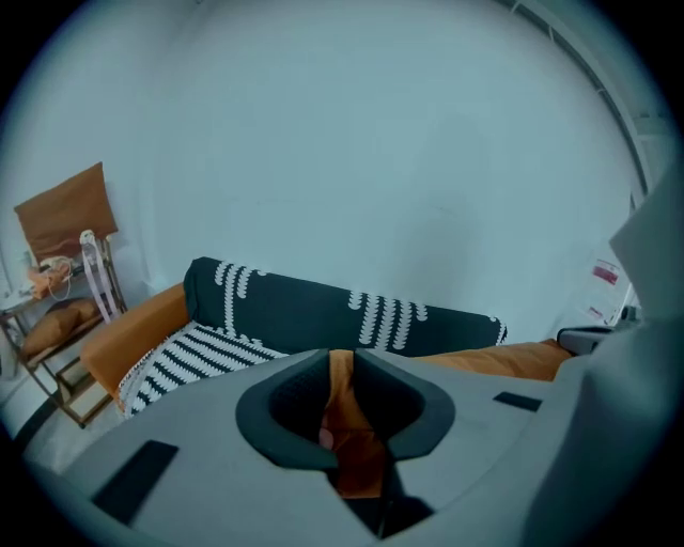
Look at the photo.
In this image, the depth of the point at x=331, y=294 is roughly 61.4 centimeters.
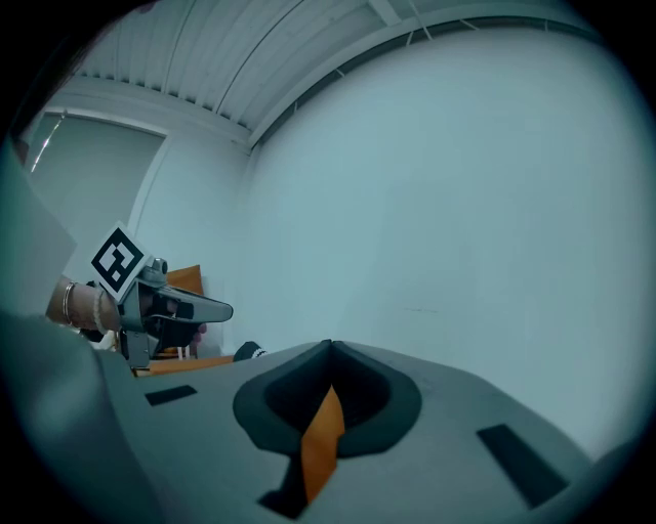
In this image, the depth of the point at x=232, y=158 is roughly 147.1 centimeters.
